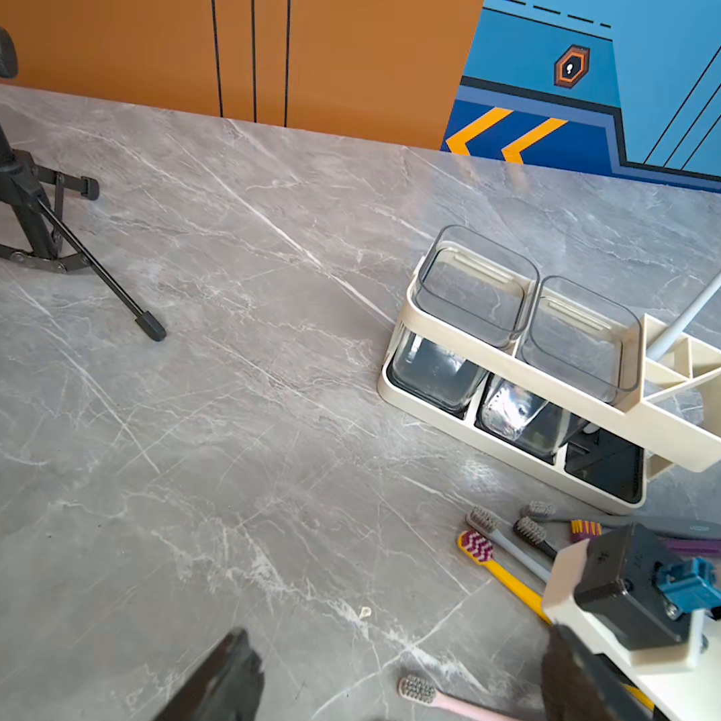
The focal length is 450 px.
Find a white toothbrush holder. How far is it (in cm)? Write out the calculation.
Position in the image: (679, 431)
Opposite edges: (402, 303), (720, 459)
Apparent span = sqrt((720 - 402)^2 + (459 - 303)^2) = 354 px
Real span: about 21.9 cm
Depth = focal length * real span / apparent span = 450 * 21.9 / 354 = 27.8 cm
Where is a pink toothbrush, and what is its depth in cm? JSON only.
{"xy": [468, 709], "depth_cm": 26.4}
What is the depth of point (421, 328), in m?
0.296
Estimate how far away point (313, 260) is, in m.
0.428
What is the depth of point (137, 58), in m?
0.471
